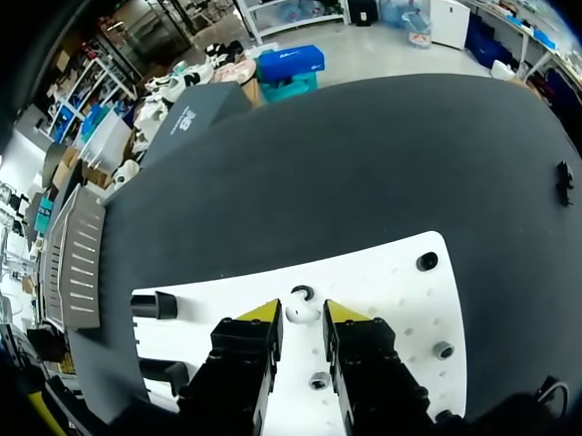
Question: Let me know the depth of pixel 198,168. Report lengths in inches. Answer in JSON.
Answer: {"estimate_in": 8.5}

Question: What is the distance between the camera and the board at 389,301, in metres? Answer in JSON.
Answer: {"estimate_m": 0.112}

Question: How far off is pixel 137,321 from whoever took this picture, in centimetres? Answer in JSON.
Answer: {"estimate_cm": 16.4}

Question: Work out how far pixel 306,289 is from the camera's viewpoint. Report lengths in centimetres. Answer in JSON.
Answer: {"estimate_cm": 12.4}

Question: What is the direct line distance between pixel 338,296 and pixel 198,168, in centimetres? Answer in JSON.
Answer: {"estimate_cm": 19.3}

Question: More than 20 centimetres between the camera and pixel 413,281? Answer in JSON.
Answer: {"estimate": false}

